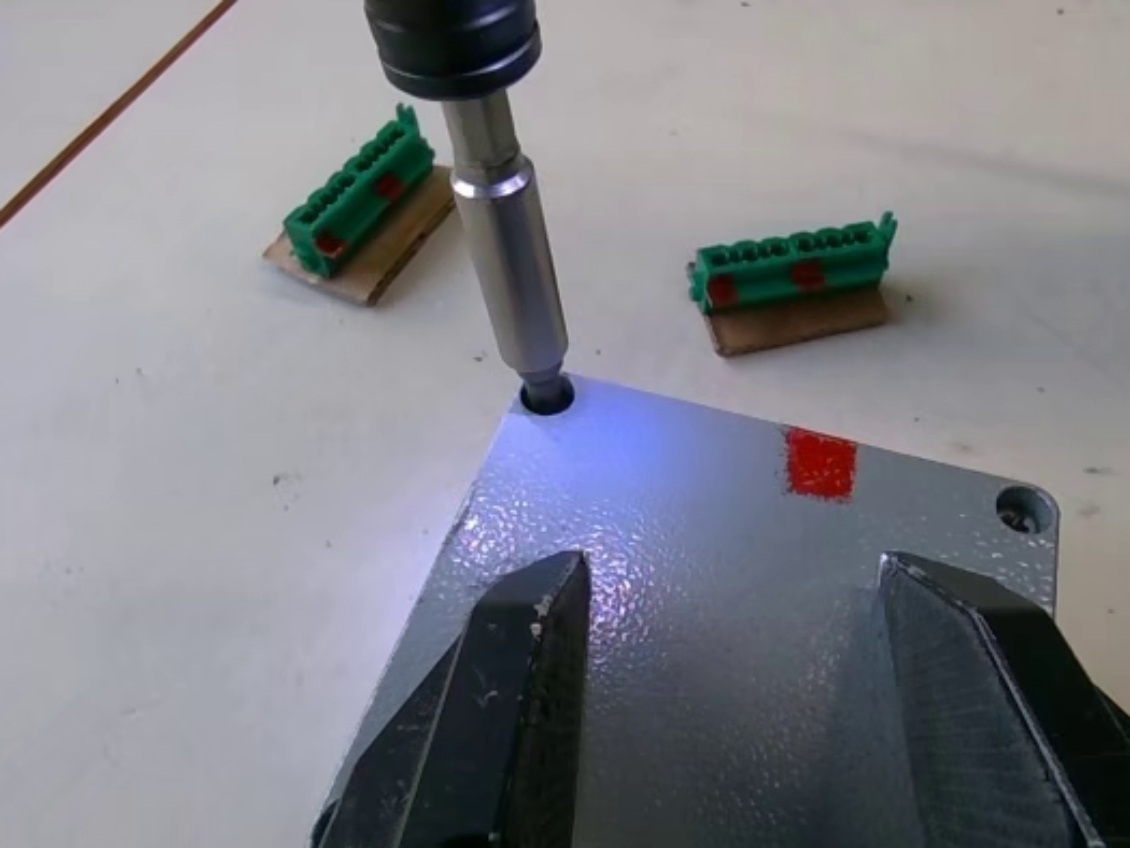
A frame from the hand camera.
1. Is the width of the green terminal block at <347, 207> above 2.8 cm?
No
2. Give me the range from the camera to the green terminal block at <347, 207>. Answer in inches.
Approx. 7.6 in
